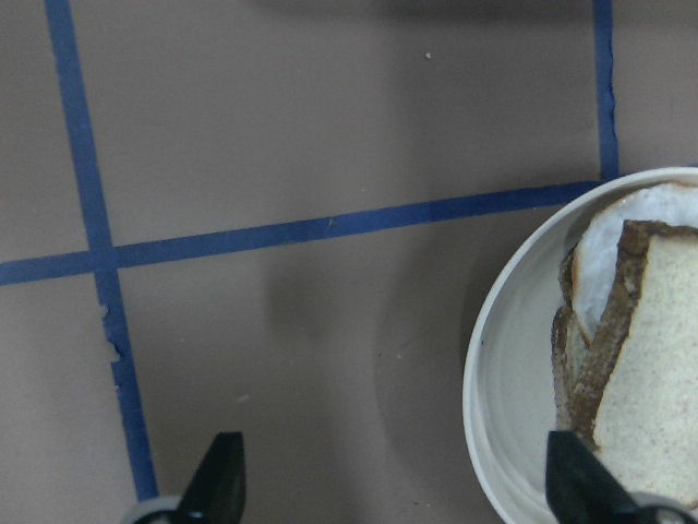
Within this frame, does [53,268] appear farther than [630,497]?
Yes

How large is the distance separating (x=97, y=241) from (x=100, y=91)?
6.3 centimetres

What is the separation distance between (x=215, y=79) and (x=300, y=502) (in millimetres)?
201

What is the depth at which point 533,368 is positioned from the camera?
0.251 metres

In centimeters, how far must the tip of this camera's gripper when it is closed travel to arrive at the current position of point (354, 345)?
8.3

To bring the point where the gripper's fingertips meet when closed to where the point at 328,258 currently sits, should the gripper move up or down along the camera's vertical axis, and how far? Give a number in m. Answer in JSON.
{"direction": "up", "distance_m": 0.060}

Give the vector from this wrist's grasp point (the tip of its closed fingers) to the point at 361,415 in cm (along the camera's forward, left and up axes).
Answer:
(8.6, 0.8, -1.6)

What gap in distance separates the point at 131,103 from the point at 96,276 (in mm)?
76

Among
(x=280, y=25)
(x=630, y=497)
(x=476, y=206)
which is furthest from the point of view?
(x=476, y=206)

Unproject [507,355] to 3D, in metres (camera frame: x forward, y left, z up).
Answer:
(0.249, -0.077, -0.045)

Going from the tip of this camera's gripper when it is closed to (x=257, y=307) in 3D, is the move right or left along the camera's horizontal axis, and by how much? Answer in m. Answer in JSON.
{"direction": "left", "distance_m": 0.056}

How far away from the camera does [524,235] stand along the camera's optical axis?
9.66 inches

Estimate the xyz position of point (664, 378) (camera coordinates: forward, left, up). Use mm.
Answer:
(218, -135, -49)

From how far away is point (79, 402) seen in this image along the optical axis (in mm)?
226

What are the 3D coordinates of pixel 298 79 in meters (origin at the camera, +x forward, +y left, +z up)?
(0.221, 0.023, 0.081)

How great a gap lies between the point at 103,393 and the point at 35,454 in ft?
0.135

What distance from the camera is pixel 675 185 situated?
8.91 inches

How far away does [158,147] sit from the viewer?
0.712 ft

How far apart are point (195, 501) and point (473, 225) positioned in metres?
0.175

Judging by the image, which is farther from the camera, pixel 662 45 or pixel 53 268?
pixel 662 45

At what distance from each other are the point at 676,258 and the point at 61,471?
279mm

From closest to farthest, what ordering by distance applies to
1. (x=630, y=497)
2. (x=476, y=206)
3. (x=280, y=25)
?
(x=630, y=497) → (x=280, y=25) → (x=476, y=206)

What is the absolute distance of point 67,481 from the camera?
230 millimetres

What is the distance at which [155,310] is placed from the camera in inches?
8.89

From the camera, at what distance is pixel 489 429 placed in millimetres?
245

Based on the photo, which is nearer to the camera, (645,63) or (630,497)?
(630,497)

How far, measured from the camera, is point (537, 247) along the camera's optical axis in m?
0.239
